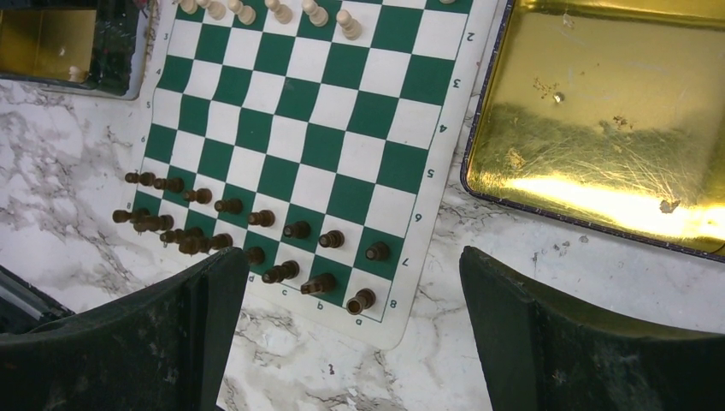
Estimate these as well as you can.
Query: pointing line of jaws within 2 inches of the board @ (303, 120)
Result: Nope
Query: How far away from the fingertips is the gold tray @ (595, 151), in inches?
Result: 8.2
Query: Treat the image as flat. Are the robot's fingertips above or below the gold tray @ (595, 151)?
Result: Below
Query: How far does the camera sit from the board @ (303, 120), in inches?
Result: 13.2
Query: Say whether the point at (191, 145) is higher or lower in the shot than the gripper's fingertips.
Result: Higher
